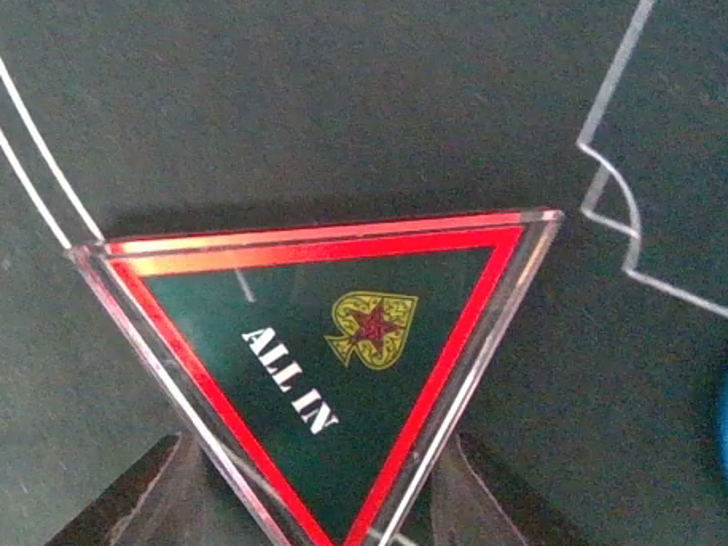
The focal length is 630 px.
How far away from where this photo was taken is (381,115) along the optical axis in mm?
92

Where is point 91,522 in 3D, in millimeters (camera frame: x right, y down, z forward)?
(-28, 26, 62)

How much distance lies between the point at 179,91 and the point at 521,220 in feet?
0.176

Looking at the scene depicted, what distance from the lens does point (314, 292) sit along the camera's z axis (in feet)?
0.298

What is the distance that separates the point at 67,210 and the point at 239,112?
1.24 inches

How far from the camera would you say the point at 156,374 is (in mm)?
94

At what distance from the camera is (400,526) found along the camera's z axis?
9.8 centimetres

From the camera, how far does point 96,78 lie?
9.0 centimetres

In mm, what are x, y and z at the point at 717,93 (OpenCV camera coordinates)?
(50, -26, 92)

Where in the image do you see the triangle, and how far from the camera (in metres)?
(324, 373), 0.093 metres

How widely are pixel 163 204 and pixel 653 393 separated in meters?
0.080

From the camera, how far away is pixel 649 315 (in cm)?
9.7

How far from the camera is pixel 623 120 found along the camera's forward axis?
3.64 inches

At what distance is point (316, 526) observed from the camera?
0.097m

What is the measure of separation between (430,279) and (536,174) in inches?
0.87
